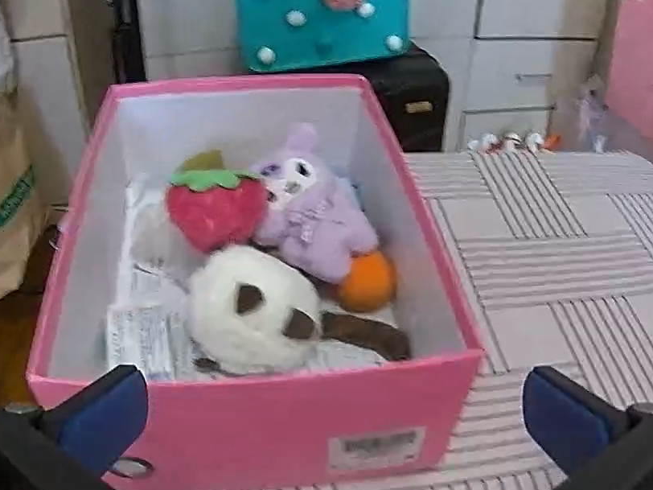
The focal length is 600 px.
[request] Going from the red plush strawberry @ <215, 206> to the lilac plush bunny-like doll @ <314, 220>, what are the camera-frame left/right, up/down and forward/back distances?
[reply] 5.8 cm right / 0.8 cm down / 3.5 cm forward
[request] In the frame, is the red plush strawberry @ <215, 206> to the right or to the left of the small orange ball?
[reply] left
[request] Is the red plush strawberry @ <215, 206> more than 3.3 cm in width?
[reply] yes
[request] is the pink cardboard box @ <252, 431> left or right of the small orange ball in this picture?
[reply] left
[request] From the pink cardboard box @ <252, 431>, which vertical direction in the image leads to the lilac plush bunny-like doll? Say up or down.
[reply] up
